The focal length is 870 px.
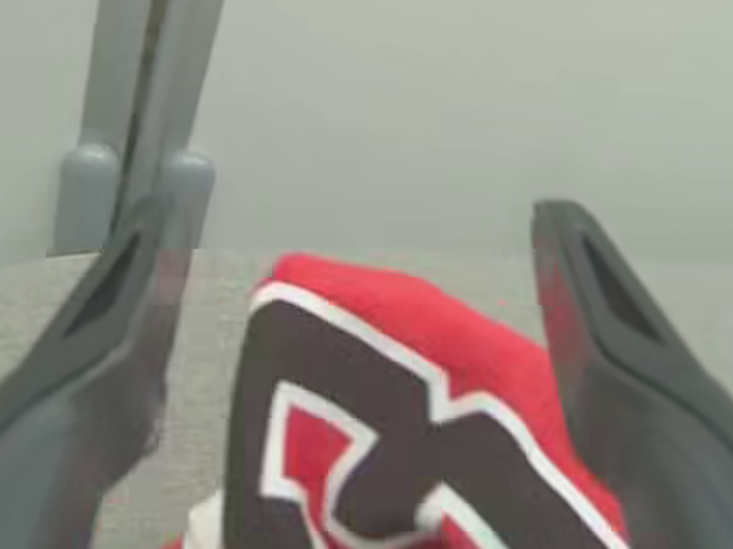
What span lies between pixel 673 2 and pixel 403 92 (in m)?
0.224

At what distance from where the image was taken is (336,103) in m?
0.663

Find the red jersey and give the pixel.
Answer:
(419,505)

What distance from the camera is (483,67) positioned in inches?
26.51

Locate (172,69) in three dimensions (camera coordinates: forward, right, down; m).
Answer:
(0.610, -0.142, -0.150)

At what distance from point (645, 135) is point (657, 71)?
0.063 meters

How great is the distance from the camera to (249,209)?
703 millimetres

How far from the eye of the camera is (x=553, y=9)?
651 millimetres

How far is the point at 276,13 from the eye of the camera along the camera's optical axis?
1.973ft

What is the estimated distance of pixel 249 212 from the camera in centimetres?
70.6

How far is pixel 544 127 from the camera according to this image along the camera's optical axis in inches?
28.58

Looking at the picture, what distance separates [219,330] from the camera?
1.102 feet

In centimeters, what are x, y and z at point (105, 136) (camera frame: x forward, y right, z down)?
(62.9, -19.7, -10.4)
